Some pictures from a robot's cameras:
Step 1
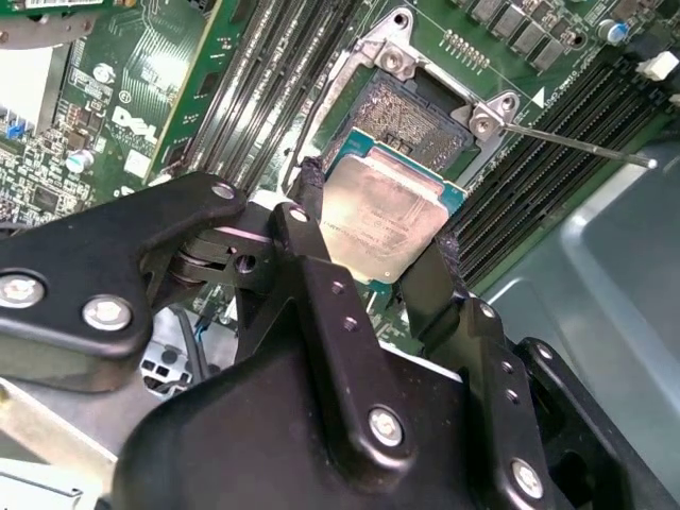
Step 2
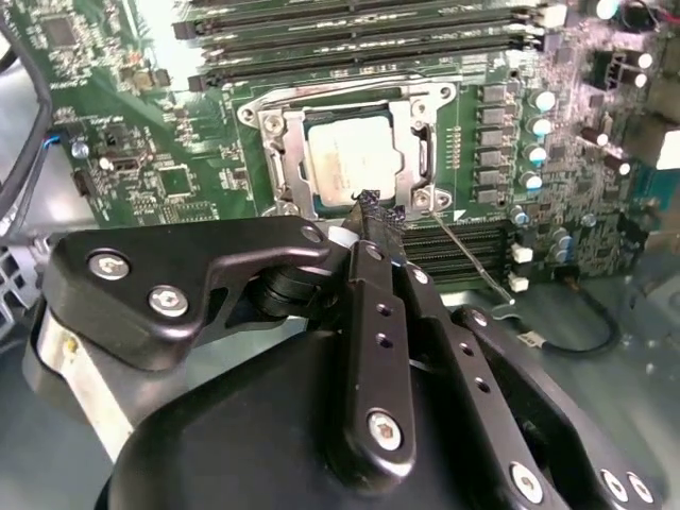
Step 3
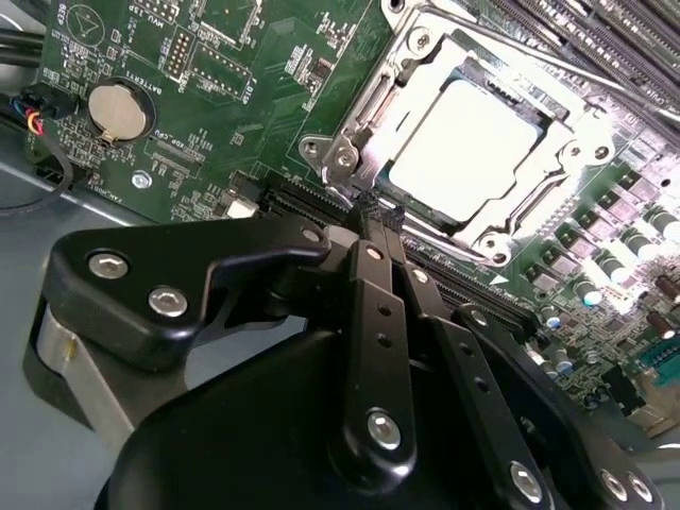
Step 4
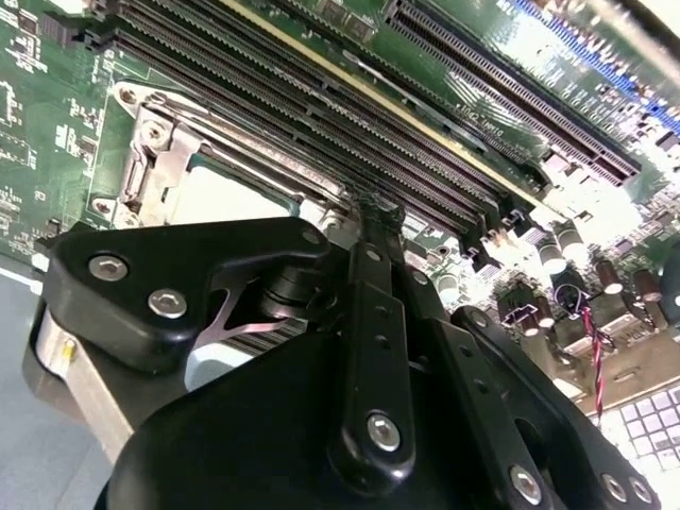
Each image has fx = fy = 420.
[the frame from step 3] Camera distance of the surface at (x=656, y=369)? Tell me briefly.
The surface at (x=656, y=369) sits about 8 inches away.
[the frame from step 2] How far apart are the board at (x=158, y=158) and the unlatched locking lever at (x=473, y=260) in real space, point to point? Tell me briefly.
Roughly 7 inches.
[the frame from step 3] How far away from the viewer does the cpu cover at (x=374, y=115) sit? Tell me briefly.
6 inches from the camera.
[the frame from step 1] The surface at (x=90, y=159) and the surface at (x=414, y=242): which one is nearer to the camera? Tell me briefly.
The surface at (x=414, y=242), by the look of it.
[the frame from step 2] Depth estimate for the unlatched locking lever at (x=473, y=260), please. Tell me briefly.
Estimated at 10 inches.
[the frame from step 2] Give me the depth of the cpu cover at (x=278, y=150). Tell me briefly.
It's about 8 inches away.
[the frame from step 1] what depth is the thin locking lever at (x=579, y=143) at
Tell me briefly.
I'd say 5 inches.
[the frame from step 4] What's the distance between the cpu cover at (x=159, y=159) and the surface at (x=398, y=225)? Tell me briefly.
Around 3 inches.
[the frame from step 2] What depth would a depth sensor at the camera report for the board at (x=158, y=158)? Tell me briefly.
About 8 inches from the camera.
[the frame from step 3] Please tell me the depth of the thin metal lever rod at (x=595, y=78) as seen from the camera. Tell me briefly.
6 inches.
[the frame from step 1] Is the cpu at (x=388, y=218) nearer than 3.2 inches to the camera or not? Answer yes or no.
No
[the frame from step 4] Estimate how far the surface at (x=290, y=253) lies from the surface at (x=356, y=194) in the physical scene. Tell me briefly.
About 2 inches, straight-line.
